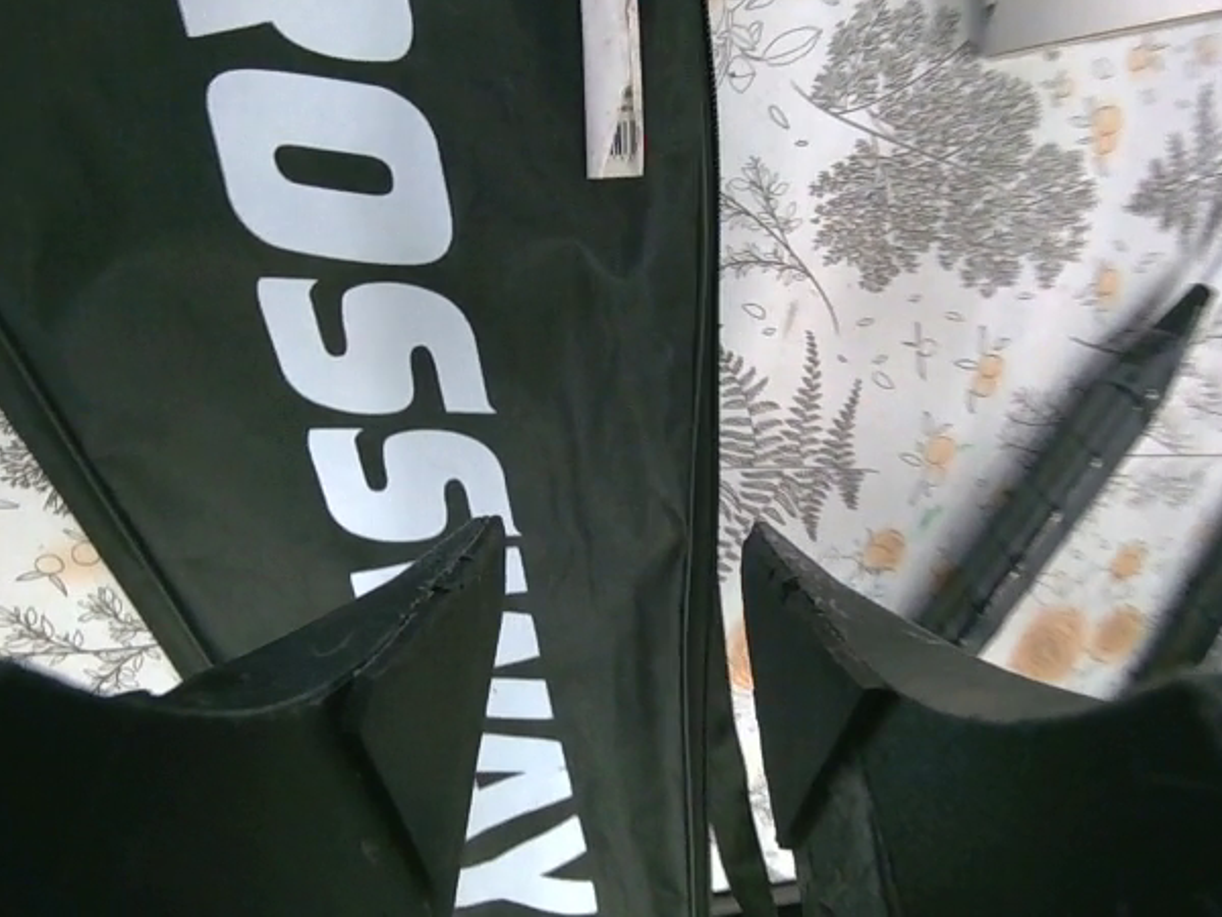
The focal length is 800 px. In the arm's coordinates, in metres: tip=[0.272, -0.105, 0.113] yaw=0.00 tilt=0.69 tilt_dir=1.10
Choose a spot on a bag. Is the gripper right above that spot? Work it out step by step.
Bag: at (316, 304)
Going straight down, the gripper lands at: (508, 420)
Error right in the image ≈ -0.051 m
Error up in the image ≈ 0.036 m
Image right, in the arm's axes = (cos(yaw), sin(yaw)) = (cos(0.00), sin(0.00)) = (1.000, 0.000)
Image up, in the arm's axes = (-sin(yaw), cos(yaw)) = (0.000, 1.000)
Move = error right × image right + error up × image up = -0.051 × (1.000, 0.000) + 0.036 × (0.000, 1.000) = (-0.051, 0.036) m
New position = tip + move = (0.272, -0.105) + (-0.051, 0.036) = (0.221, -0.069) m
Distance to move = √((-0.051)² + 0.036²) = 0.062 m
Lined up (within 0.02 m)? 0.062 ≥ 0.02, so no
